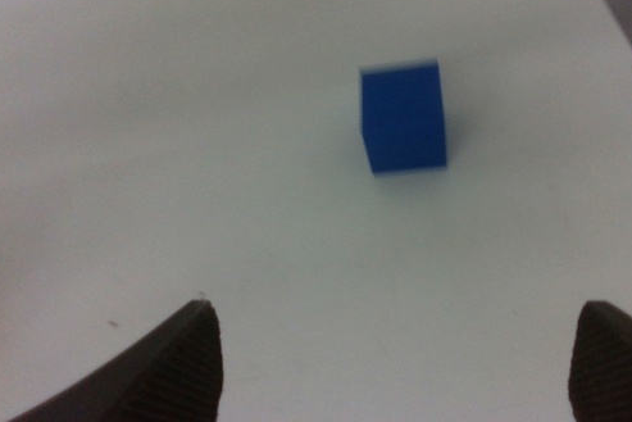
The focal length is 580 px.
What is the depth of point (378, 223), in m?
0.361
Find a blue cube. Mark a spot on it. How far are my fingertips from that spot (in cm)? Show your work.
Where the fingertips would meet: at (391, 350), depth ≈ 11.9 cm
Blue cube: at (403, 105), depth ≈ 34.5 cm
Ahead = object depth − fingertip depth = 34.5 − 11.9 = 22.6 cm
Right of the fingertips ≈ 2.1 cm
Down from the fingertips ≈ -8.5 cm
Total distance = √(ahead² + right² + down²) = √(22.6² + 2.1² + (-8.5)²) = 24.2 cm
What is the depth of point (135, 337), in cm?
34.4
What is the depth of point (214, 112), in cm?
43.6
